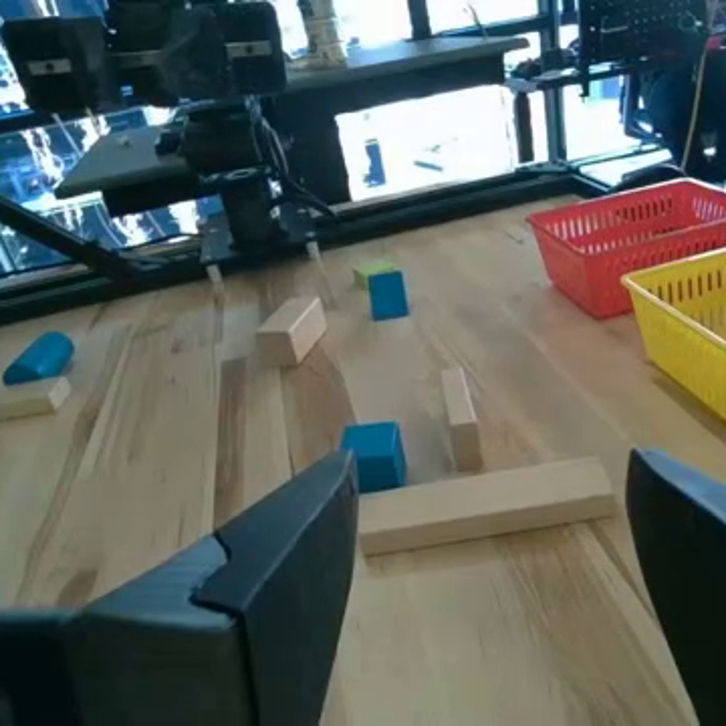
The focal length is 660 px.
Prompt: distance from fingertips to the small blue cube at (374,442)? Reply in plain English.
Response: The straight-line distance between the gripper tips and the small blue cube at (374,442) is 23.3 cm.

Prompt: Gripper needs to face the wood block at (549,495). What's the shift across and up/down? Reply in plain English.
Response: For the TCP to aim directly at the wood block at (549,495), the required in-plane correction is 4.3 cm to the right and 11.0 cm down.

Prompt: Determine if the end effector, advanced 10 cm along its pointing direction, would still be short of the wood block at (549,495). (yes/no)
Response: yes

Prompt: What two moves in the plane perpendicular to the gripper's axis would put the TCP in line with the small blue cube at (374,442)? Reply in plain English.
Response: The sideways and vertical offset from the gripper's axis to the small blue cube at (374,442) is 4.3 cm to the left and 10.0 cm down.

